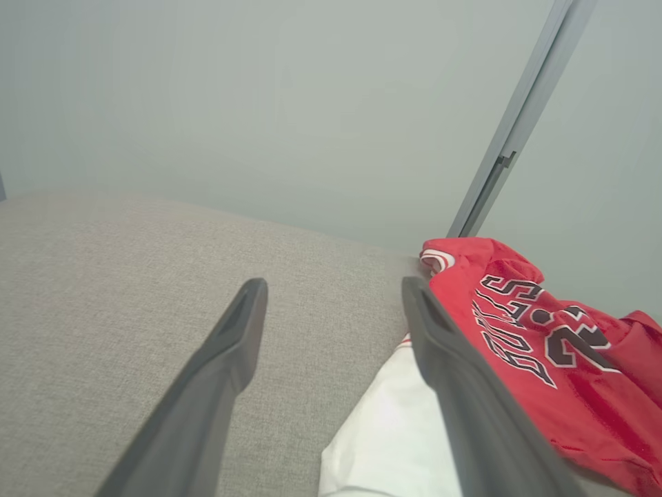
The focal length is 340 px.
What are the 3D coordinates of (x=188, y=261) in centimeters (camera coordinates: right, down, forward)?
(-13.2, 1.3, 31.6)

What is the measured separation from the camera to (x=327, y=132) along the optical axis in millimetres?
657

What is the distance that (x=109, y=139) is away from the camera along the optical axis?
657mm

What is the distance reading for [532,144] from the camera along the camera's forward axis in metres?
0.678

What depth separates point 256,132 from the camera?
2.151 ft

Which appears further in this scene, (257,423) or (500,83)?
(500,83)

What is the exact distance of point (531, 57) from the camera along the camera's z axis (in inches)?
23.51

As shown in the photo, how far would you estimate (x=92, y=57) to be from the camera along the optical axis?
1.933ft

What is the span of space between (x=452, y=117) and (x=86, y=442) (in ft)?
2.260

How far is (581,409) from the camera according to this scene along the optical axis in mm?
254

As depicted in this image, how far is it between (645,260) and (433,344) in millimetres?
1044

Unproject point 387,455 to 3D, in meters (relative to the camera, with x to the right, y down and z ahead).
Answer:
(0.029, 0.109, 0.170)

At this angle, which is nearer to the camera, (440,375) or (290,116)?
(440,375)

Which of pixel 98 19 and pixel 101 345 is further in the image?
pixel 98 19

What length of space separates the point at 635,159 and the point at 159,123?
3.150ft

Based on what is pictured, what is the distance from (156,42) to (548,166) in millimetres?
779

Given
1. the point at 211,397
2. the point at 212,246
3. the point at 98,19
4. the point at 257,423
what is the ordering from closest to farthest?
1. the point at 211,397
2. the point at 257,423
3. the point at 212,246
4. the point at 98,19

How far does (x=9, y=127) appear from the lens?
0.643m

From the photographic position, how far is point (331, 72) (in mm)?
608

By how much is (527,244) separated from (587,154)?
0.223 meters

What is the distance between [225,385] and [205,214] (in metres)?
0.393

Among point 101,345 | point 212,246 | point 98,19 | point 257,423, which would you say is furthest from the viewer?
point 98,19

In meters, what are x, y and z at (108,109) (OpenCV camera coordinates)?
(-0.407, -0.254, 0.630)
